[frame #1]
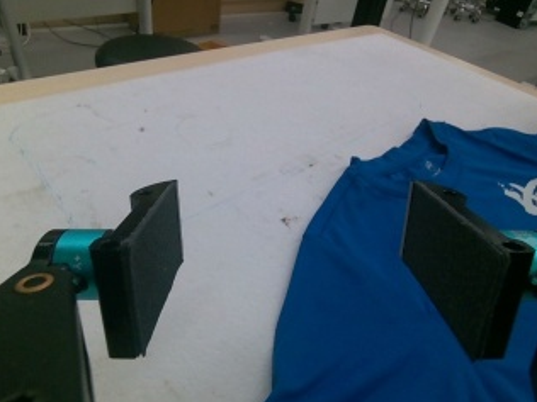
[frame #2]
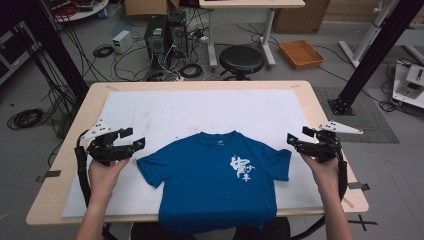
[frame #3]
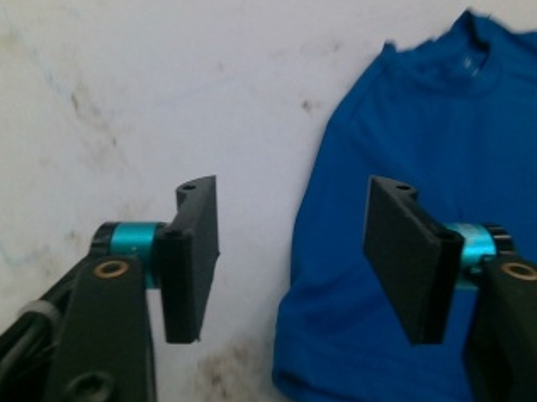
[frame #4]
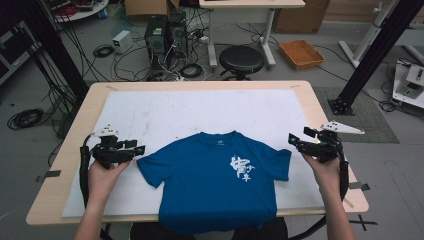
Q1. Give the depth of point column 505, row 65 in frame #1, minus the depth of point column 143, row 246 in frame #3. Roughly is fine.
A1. 285 centimeters.

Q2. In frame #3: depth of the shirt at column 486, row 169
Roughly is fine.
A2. 23 centimeters.

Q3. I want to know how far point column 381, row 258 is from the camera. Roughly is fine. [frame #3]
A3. 10 centimeters.

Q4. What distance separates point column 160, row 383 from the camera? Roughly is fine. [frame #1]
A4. 17 centimeters.

